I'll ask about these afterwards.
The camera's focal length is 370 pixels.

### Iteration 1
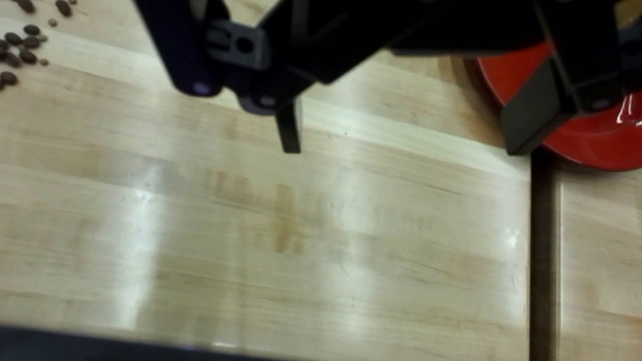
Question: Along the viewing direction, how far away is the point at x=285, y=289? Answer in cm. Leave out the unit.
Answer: 22.4

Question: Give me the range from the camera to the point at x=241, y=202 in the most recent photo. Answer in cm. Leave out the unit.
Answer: 23.1


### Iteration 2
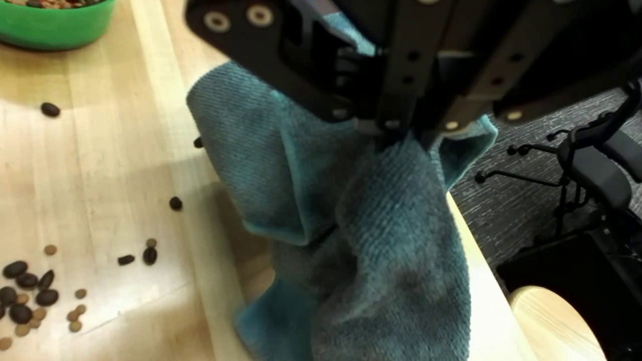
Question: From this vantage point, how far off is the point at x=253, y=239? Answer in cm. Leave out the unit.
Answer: 28.1

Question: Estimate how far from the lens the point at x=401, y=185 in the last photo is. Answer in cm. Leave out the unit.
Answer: 12.3

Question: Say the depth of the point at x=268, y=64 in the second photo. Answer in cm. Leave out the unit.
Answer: 9.4

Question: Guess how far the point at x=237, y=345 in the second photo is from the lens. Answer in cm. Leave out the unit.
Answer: 24.7

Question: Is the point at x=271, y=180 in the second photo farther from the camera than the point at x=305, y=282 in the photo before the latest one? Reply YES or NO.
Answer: NO.

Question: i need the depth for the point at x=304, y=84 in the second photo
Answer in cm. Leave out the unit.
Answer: 10.0

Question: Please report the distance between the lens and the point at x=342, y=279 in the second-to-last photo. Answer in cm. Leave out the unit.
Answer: 23.4

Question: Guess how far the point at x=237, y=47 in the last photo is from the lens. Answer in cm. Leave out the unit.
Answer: 8.8

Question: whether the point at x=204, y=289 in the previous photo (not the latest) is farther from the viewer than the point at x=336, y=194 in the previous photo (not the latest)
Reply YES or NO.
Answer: NO.

